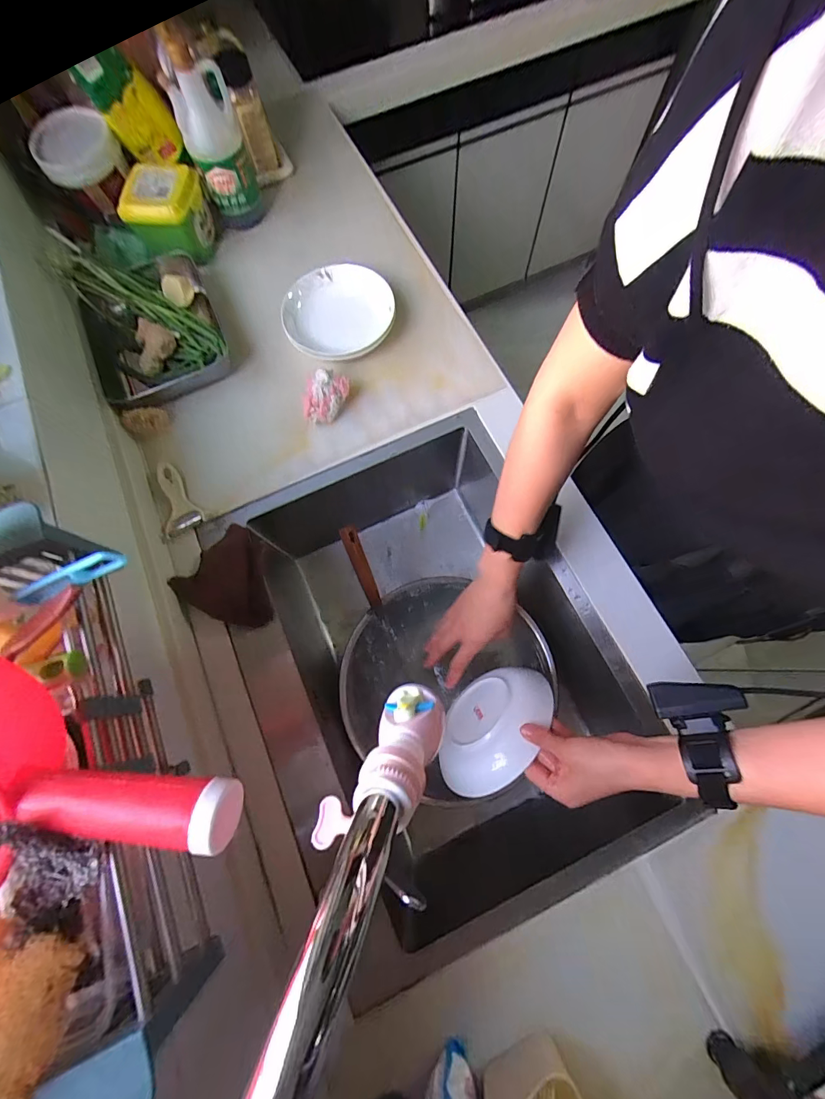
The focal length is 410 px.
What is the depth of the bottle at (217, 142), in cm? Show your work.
Endpoints: (176, 34), (246, 228)
Real size ≈ 33.6 cm
Apparent size = √((246 − 176)² + (228 − 34)²) = 206 px
Depth = focal length × real size ÷ apparent size = 410 × 33.6 ÷ 206 = 66.9 cm
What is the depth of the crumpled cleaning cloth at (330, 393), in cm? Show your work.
Endpoints: (327, 368), (327, 425)
Real size ≈ 8.5 cm
Apparent size = 425 − 368 = 57 px
Depth = focal length × real size ÷ apparent size = 410 × 8.5 ÷ 57 = 61.1 cm
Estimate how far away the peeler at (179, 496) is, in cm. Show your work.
Endpoints: (165, 462), (175, 537)
Real size ≈ 11.1 cm
Apparent size = √((175 − 165)² + (537 − 462)²) = 76 px
Depth = focal length × real size ÷ apparent size = 410 × 11.1 ÷ 76 = 59.9 cm
